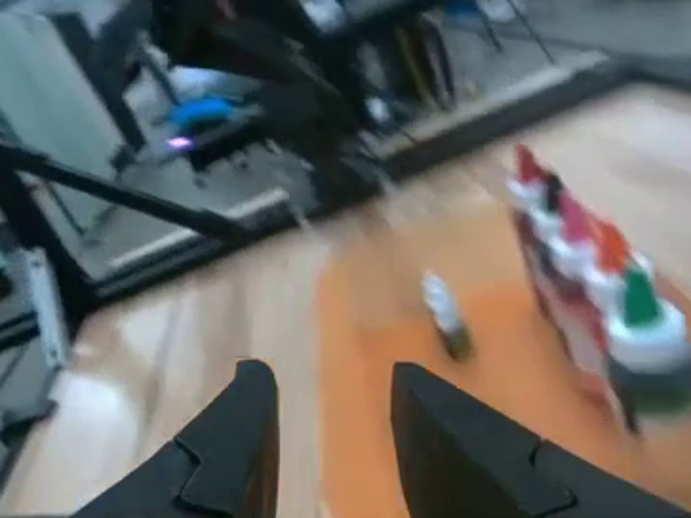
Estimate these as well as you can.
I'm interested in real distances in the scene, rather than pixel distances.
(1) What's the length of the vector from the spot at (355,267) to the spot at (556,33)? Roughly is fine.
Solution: About 4.26 meters.
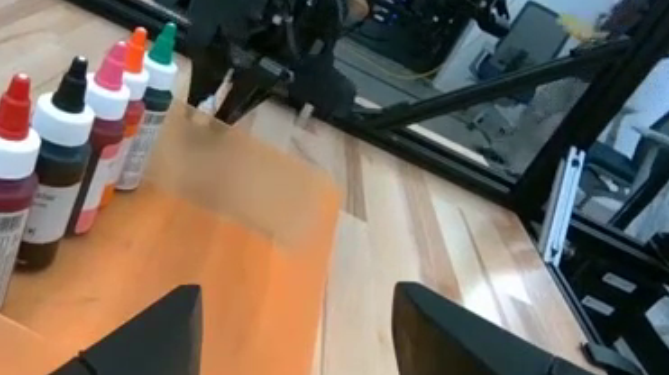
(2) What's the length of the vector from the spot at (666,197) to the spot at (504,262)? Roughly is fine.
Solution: About 2.69 meters.
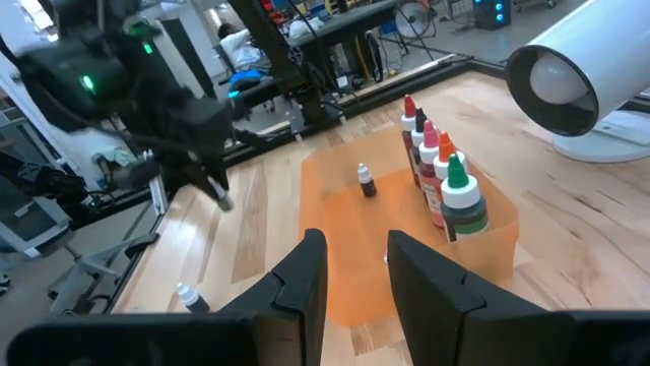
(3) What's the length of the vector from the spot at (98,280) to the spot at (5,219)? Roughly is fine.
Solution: About 0.64 meters.
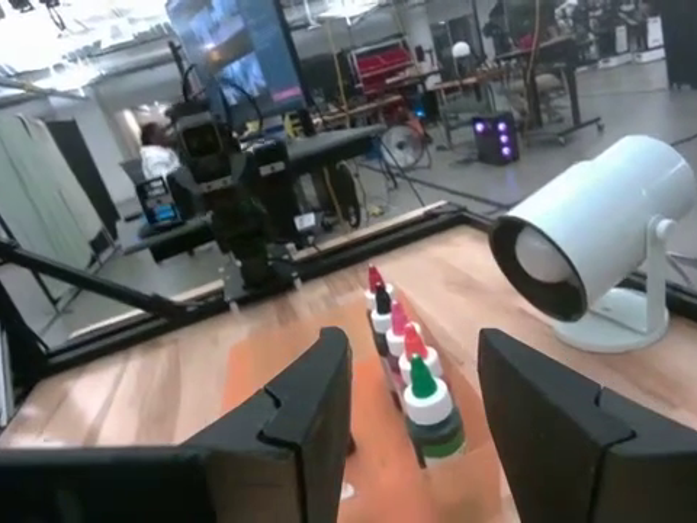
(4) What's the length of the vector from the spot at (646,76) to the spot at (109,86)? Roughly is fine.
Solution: About 5.23 meters.
